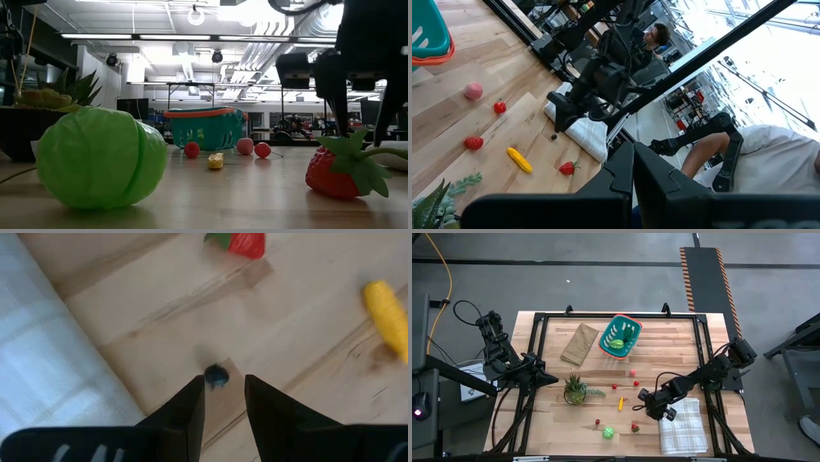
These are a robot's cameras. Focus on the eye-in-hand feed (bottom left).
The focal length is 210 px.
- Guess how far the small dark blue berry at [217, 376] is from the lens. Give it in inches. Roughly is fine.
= 5
